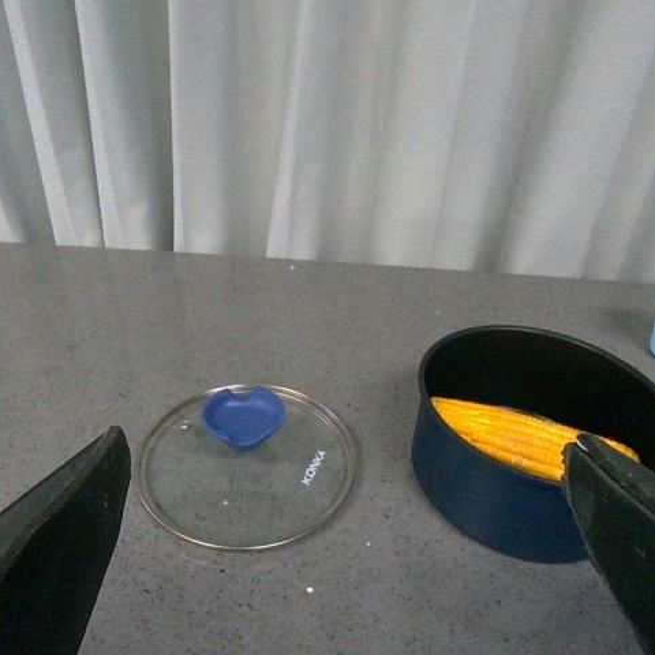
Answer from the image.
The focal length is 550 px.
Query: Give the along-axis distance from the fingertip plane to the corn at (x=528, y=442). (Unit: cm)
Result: 19.9 cm
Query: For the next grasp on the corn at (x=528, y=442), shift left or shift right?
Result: Right
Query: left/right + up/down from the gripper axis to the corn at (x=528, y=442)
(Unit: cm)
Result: Right by 14.9 cm / down by 17.2 cm
